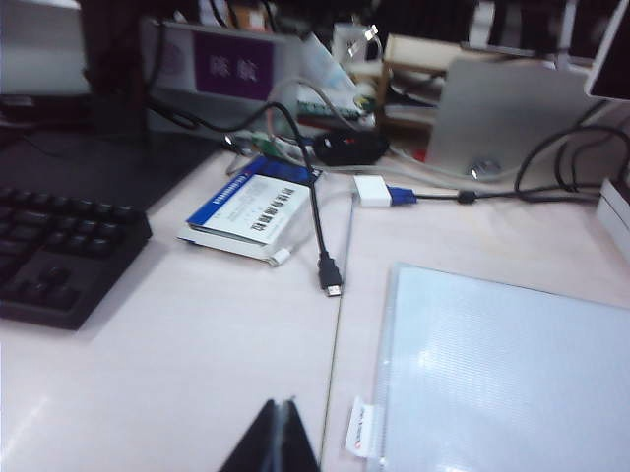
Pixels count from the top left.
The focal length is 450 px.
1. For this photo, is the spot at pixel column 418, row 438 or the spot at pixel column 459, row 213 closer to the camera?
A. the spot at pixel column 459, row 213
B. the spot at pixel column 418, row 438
B.
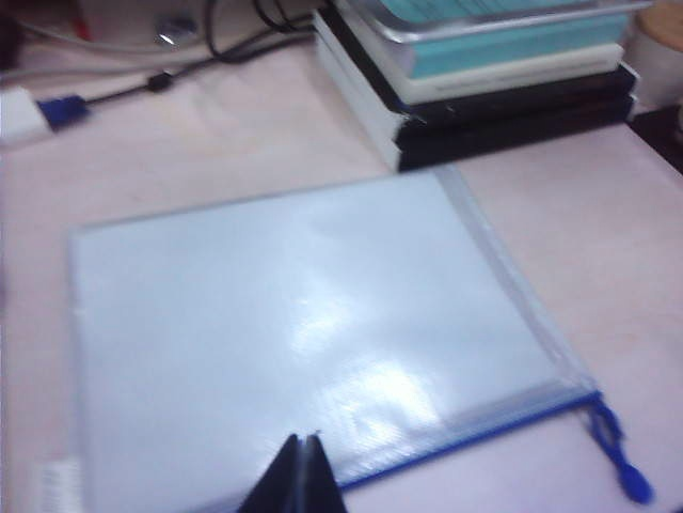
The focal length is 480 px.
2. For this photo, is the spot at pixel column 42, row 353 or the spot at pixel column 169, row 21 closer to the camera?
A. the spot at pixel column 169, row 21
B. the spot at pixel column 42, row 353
B.
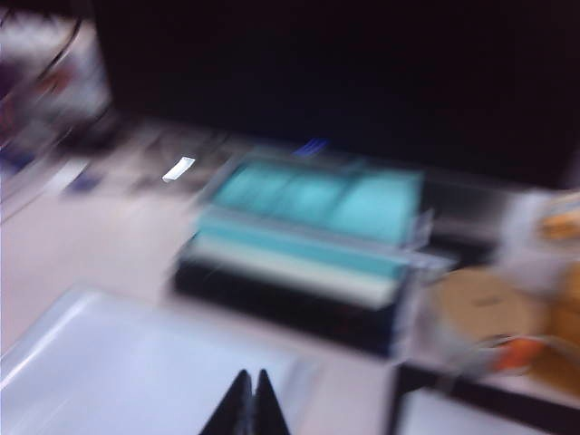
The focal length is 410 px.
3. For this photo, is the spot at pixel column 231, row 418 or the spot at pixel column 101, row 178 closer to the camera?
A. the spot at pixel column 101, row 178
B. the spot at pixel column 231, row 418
B.
